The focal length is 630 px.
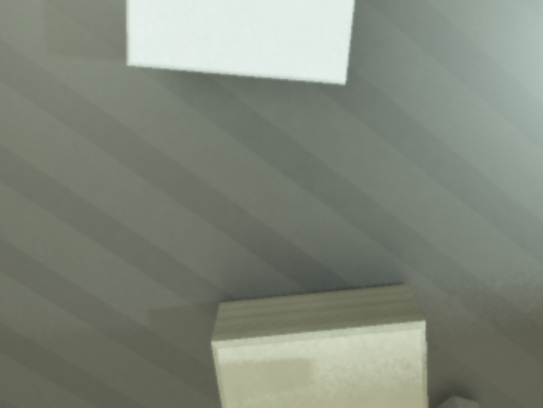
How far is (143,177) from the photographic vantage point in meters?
0.153

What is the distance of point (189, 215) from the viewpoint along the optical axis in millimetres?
155

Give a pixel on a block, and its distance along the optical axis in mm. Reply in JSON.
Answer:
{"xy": [322, 368], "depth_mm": 140}

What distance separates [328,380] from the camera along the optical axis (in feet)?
0.463

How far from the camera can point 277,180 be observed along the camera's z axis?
152 millimetres

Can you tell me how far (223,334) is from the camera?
0.143 m

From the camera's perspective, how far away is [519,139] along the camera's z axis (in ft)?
0.487

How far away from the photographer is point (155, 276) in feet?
0.524

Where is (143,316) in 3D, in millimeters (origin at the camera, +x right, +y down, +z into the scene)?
(-33, 29, 163)

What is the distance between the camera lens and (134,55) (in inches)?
4.64
